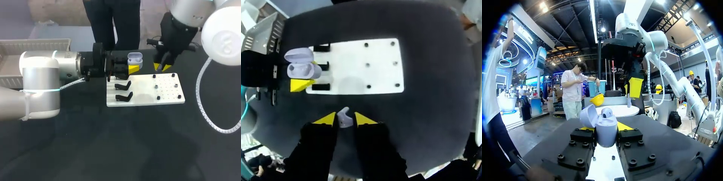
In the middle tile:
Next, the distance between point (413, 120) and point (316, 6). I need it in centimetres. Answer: 165.1 cm
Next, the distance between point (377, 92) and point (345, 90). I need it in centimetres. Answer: 9.1 cm
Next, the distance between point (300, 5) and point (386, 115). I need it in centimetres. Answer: 186.8 cm
